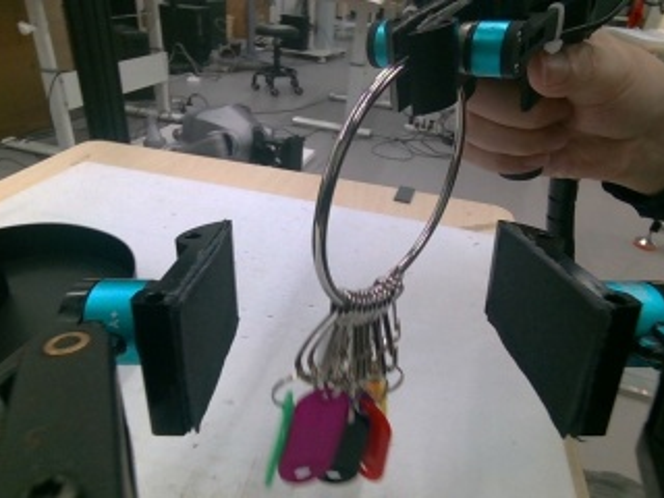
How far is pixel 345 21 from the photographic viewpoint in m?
5.191

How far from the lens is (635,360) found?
79 mm

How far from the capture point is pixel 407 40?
4.78 inches

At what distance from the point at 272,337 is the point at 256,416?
0.065 m

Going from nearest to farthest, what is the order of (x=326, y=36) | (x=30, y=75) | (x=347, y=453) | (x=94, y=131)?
(x=347, y=453), (x=94, y=131), (x=30, y=75), (x=326, y=36)

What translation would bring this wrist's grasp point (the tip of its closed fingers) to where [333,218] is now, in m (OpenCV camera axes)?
(-0.007, -0.039, 0.354)

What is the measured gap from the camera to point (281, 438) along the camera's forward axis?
0.805ft

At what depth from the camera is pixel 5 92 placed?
2.110 meters

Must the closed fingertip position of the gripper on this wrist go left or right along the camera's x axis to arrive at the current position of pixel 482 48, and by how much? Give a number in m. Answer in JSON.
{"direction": "right", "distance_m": 0.035}

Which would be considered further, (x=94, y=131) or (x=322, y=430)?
(x=94, y=131)

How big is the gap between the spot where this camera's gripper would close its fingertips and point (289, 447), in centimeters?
16.0

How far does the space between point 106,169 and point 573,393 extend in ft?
1.806

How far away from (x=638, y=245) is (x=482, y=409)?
191.3 cm

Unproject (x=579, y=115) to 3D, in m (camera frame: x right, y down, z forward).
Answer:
(0.118, -0.064, 0.215)

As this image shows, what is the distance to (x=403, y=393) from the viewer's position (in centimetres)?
28.1

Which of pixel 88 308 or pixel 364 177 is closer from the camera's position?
pixel 88 308

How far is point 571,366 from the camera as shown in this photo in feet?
0.265

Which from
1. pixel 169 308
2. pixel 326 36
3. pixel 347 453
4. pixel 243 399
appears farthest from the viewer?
pixel 326 36

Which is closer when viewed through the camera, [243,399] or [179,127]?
[243,399]

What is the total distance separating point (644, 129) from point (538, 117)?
62 mm

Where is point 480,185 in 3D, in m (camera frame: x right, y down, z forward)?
(0.661, -0.283, 2.024)

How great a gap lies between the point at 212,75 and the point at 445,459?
3.859 metres

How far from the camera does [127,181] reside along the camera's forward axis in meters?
0.498

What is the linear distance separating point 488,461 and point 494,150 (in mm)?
166

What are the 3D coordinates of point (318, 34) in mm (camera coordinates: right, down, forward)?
(-143, -2203, 4600)

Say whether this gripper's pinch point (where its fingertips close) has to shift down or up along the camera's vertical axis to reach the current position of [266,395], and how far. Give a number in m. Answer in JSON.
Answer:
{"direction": "down", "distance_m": 0.080}

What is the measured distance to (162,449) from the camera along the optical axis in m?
0.234
